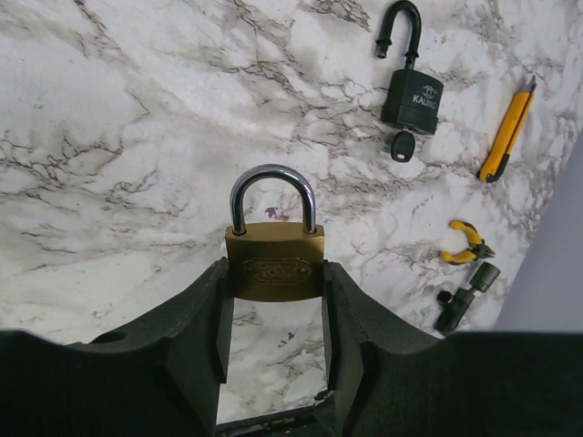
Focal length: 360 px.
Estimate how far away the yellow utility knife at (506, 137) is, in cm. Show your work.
Physical size ≈ 14.9 cm
Edges: (486, 181), (535, 77)
Apparent size = √((535 − 486)² + (181 − 77)²) = 115 px
Depth = focal length × physical size ÷ apparent size = 360 × 14.9 ÷ 115 = 46.6 cm
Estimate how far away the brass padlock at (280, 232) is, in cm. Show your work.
Physical size ≈ 3.7 cm
Edges: (226, 232), (323, 232)
Apparent size = 323 − 226 = 97 px
Depth = focal length × physical size ÷ apparent size = 360 × 3.7 ÷ 97 = 13.7 cm
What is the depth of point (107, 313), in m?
0.240
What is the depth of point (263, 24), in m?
0.240
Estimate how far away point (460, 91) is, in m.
0.391
